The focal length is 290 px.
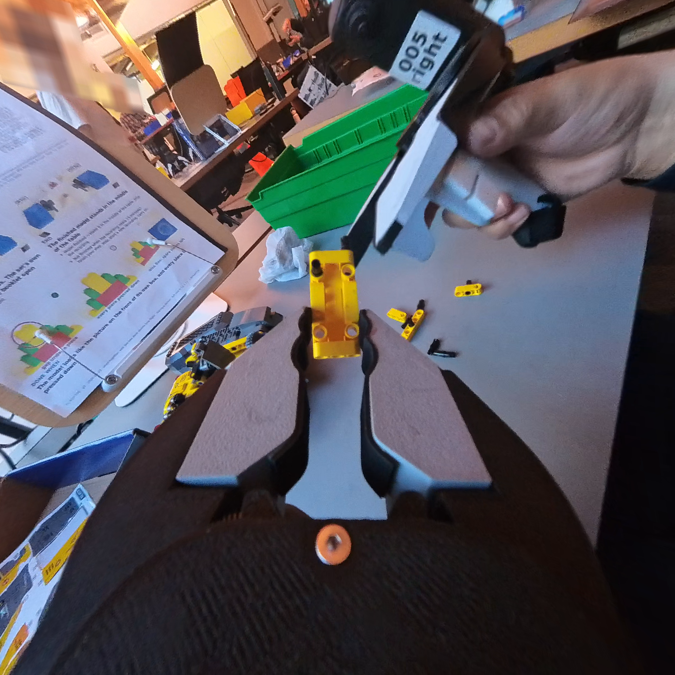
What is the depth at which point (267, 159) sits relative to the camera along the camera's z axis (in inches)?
118.19

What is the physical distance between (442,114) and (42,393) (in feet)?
1.481

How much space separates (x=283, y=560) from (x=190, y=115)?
222.1 cm

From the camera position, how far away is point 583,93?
0.157 metres

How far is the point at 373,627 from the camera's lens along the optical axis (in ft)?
0.135

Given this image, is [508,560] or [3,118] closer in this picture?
[508,560]

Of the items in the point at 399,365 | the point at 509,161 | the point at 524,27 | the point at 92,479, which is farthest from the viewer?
the point at 524,27

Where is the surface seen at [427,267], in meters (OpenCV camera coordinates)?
(0.102, -0.079, 0.334)

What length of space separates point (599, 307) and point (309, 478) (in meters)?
0.257

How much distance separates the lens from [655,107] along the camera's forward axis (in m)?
0.162

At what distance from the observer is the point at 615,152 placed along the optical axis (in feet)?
0.577

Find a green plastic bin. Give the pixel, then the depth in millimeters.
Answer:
[327,178], 426 millimeters

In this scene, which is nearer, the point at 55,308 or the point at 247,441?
the point at 247,441

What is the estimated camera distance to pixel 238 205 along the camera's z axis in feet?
10.777

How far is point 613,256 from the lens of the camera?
0.785ft

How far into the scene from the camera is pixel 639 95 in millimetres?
159

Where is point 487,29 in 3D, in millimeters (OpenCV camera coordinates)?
(80, -164, 159)

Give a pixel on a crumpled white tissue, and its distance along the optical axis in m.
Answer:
(284, 254), 0.455 m

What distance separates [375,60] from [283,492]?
0.862ft
